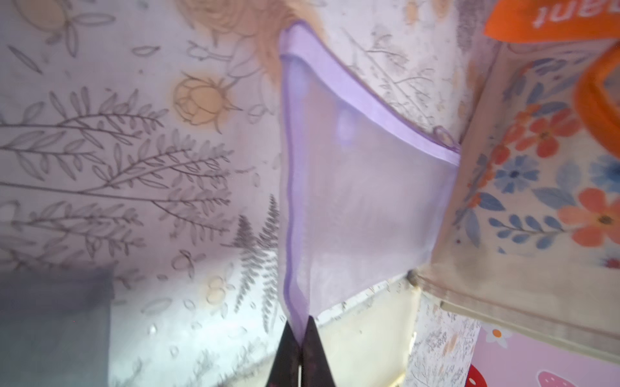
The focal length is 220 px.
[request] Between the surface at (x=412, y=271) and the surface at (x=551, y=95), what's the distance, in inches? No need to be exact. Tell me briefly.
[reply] The surface at (x=551, y=95) lies at a distance from the surface at (x=412, y=271) of about 8in.
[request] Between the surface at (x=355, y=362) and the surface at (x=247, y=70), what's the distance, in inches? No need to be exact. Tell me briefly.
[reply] The surface at (x=247, y=70) lies at a distance from the surface at (x=355, y=362) of about 9in.
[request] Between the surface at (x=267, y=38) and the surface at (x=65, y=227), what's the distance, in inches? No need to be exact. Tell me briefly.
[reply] The surface at (x=65, y=227) lies at a distance from the surface at (x=267, y=38) of about 4in.
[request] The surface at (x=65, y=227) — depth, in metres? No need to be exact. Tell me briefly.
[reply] The surface at (x=65, y=227) lies at roughly 0.07m from the camera.
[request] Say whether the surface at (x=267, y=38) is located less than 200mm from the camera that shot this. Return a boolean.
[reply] true
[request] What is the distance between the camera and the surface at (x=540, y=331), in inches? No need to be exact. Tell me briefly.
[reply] The surface at (x=540, y=331) sits 7in from the camera.
